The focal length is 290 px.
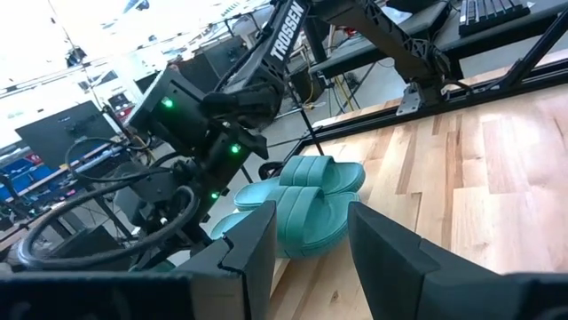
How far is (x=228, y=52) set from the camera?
4184 mm

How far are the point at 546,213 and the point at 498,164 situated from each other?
116 mm

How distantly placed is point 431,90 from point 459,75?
248mm

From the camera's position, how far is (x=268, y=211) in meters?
0.094

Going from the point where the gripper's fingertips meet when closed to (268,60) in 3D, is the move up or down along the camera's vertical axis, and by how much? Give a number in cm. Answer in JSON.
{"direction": "up", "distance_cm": 15.0}

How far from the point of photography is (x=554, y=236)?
0.990 ft

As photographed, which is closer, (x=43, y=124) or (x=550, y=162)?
(x=550, y=162)

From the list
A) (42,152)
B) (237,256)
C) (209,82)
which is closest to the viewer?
(237,256)

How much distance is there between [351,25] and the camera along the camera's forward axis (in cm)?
48.2

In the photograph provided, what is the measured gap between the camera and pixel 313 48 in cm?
109.6

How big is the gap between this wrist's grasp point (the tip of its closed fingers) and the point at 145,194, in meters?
0.227

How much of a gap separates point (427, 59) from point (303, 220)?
44.8cm

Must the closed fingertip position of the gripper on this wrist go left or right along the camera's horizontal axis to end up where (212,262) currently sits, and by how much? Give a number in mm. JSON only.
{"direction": "left", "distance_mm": 26}

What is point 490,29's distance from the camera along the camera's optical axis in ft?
2.526

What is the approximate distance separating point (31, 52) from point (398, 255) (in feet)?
16.736

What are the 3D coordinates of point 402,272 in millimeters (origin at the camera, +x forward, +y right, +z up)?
(66, 27, -25)

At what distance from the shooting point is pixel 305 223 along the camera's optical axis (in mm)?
376

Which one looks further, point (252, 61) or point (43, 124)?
point (43, 124)

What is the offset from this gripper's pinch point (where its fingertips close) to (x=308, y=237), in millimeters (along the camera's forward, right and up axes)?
(262, 18, -77)

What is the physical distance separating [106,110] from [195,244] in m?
3.063

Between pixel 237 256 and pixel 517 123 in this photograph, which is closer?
pixel 237 256

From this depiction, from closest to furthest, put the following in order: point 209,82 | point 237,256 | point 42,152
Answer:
point 237,256
point 42,152
point 209,82

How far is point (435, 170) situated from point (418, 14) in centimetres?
85.4

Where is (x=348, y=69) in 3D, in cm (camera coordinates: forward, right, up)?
(104.3, 22.4, 33.9)

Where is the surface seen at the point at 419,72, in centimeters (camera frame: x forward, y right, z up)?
(60.1, 27.9, 19.1)

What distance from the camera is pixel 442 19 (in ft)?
3.283

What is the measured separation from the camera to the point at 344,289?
0.370 meters
